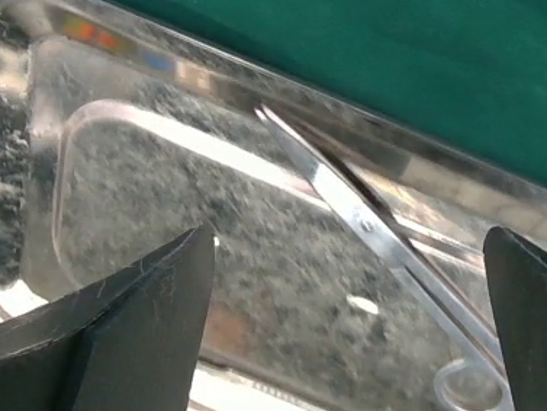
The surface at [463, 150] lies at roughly 152 mm from the camera.
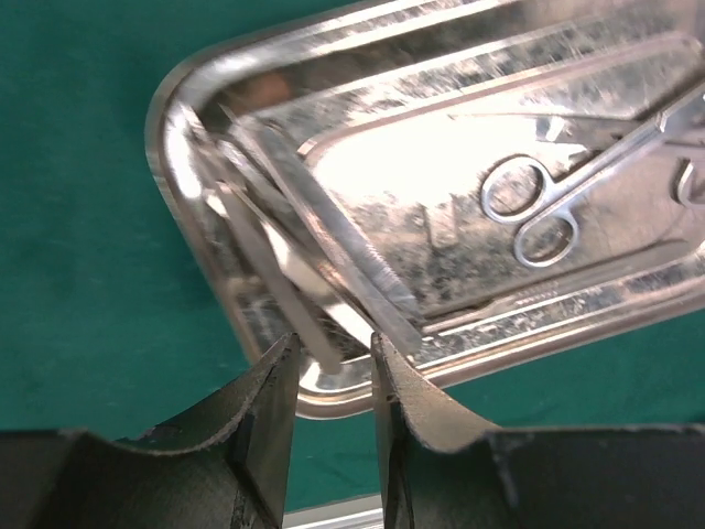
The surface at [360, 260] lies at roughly 180 mm from the camera.
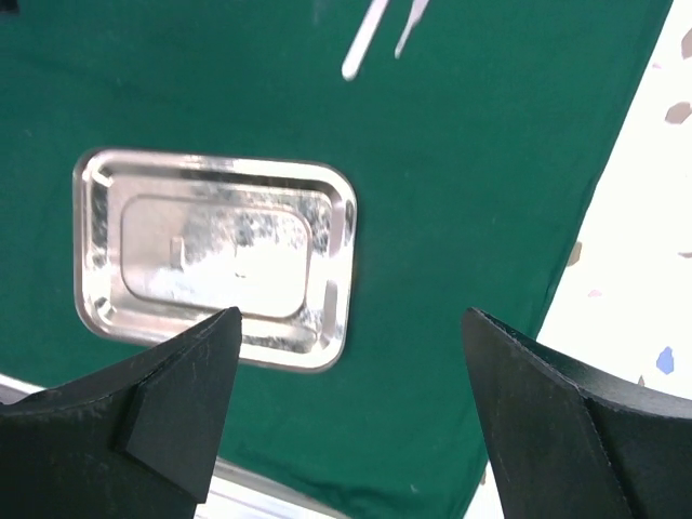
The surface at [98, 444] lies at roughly 66 mm from the camera.
